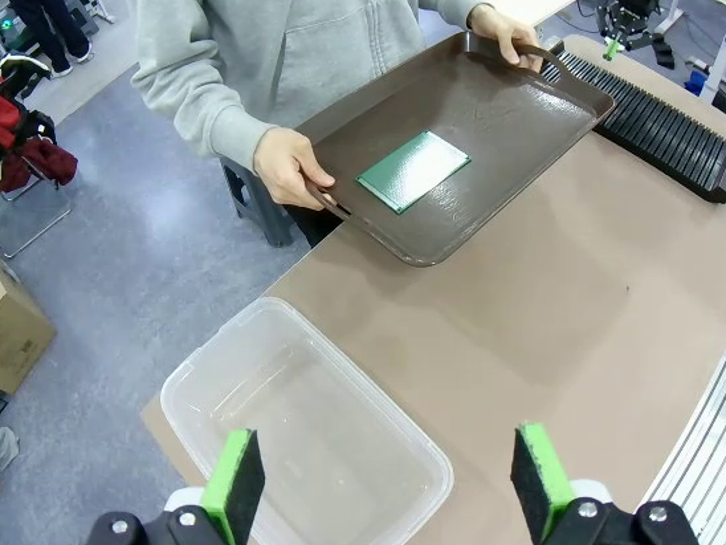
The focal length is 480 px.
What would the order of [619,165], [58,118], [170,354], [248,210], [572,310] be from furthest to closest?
[58,118], [248,210], [170,354], [619,165], [572,310]

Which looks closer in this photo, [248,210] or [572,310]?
[572,310]

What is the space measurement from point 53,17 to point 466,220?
3422 mm

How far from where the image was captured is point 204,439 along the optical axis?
55.1 cm

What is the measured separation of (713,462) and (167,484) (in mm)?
1524

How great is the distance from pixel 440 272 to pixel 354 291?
0.13 meters

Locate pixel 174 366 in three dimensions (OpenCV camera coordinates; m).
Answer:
(-0.685, 0.333, 1.622)

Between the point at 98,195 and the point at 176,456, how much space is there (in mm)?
1977

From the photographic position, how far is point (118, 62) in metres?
2.77

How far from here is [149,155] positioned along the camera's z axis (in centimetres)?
220.3

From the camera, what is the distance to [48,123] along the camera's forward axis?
76.89 inches

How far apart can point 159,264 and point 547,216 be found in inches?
63.28

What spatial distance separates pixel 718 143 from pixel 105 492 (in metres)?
2.02

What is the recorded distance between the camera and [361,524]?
0.52 metres

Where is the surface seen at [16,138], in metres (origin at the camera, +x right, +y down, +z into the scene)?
(-1.555, -0.610, 1.695)

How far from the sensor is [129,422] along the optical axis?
1530 mm

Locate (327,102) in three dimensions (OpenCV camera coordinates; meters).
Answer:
(-0.057, -0.267, 0.724)

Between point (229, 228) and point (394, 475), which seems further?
point (229, 228)

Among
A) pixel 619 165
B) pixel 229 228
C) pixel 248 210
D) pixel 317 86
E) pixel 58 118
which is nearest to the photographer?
pixel 317 86

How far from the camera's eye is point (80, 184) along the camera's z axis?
219.9 centimetres

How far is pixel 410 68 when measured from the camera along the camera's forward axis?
25.98 inches

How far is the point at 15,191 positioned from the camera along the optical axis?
7.536ft

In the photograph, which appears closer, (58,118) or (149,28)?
(149,28)
